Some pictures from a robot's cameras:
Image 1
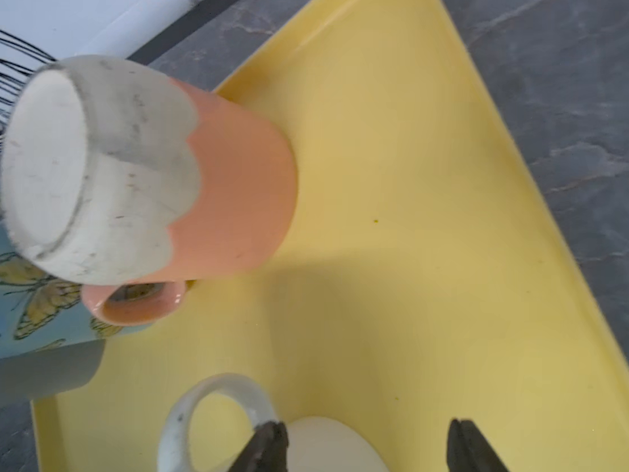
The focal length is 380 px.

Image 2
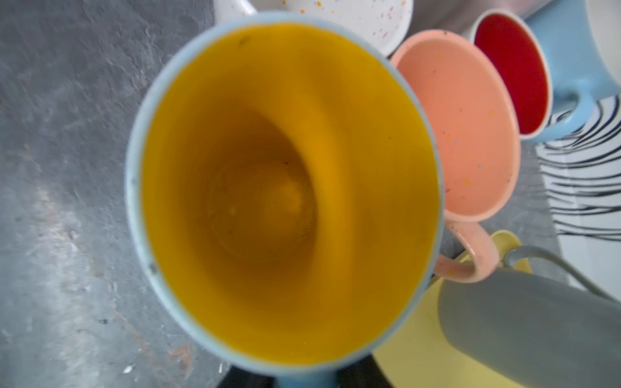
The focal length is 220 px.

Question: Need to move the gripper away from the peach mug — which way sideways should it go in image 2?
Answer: left

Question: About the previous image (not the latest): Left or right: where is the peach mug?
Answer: left

